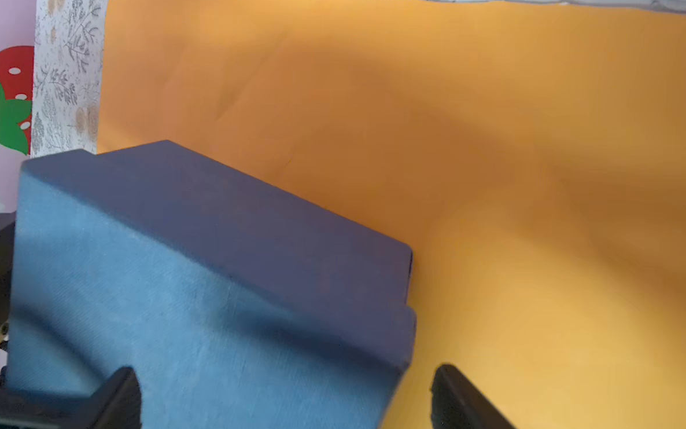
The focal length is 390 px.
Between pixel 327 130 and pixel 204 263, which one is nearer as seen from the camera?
pixel 204 263

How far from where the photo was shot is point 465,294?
0.159m

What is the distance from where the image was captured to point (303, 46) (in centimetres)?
19.2

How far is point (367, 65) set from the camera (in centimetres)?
17.2

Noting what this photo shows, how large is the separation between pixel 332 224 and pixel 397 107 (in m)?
0.054

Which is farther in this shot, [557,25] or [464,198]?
[464,198]

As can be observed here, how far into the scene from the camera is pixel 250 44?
0.215 meters

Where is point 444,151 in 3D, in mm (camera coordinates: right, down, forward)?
(38, -24, 157)

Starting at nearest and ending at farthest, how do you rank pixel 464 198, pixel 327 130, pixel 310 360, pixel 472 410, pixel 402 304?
pixel 472 410 < pixel 310 360 < pixel 402 304 < pixel 464 198 < pixel 327 130

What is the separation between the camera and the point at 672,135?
120 mm

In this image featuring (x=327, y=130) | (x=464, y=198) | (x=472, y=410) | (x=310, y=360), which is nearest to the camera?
(x=472, y=410)

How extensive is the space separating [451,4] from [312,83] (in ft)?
0.238

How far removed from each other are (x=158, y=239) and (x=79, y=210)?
0.107 ft

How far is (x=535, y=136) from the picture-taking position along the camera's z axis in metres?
0.139

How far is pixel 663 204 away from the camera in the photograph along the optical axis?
0.405ft

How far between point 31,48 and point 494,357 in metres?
0.718

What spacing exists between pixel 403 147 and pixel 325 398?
9.5 cm

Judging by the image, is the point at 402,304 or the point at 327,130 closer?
the point at 402,304

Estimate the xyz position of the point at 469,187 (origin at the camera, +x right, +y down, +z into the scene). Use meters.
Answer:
(0.046, -0.010, 0.153)

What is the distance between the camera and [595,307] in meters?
0.136

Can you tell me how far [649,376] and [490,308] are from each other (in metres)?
0.043

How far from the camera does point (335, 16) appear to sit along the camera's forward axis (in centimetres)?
17.9

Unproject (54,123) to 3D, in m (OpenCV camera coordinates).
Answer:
(-0.372, -0.108, 0.445)
